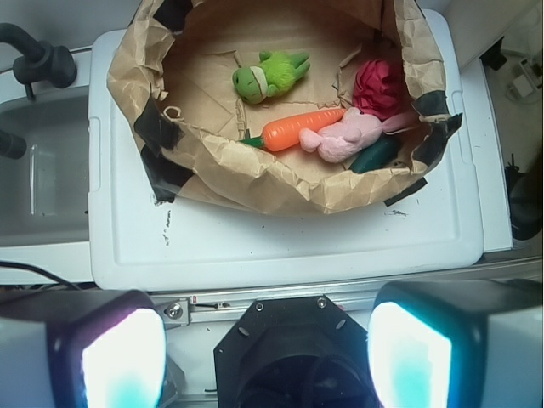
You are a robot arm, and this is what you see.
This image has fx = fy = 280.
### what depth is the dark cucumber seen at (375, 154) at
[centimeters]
30.0

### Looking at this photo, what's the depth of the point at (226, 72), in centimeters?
34.4

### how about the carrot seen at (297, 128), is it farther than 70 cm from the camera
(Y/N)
N.

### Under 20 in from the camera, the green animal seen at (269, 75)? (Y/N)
Y.

